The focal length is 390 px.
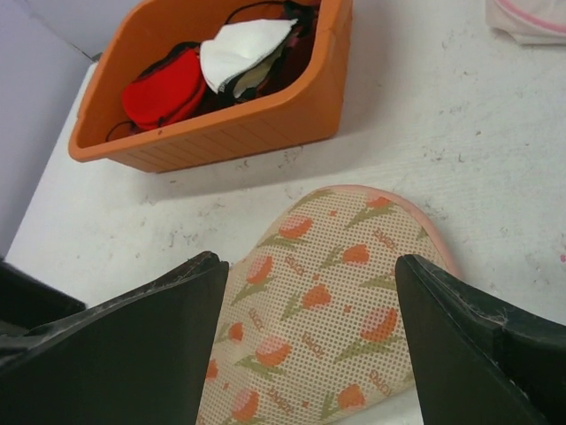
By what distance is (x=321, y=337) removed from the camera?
0.923 feet

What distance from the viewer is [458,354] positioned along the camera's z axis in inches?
3.29

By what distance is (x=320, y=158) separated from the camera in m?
0.422

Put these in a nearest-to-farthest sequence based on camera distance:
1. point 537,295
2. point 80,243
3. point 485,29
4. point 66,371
point 66,371, point 537,295, point 485,29, point 80,243

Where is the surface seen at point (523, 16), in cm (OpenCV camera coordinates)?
(21.9, -17.9, 32.9)

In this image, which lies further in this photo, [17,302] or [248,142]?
[248,142]

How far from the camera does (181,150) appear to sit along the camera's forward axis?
46.1 centimetres

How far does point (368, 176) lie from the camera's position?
0.378 m

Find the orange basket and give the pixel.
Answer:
[236, 133]

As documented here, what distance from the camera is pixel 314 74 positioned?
0.320 meters

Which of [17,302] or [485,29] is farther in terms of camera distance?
[485,29]

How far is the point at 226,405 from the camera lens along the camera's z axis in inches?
12.02

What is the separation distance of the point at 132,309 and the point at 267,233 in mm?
260

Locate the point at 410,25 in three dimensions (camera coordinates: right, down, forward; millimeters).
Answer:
(148, -217, 430)

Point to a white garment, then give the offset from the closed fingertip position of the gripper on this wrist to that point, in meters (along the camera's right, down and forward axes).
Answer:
(240, 49), offset (-0.060, -0.215, 0.318)

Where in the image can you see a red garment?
[161, 94]

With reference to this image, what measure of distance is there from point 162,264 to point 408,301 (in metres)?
0.410

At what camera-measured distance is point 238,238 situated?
439 millimetres

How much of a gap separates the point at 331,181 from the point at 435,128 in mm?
116

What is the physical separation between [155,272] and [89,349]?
445 millimetres
